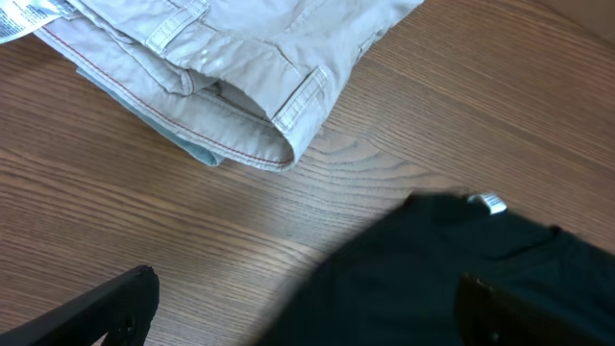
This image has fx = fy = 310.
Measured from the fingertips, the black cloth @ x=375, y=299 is twenty-seven centimetres away.
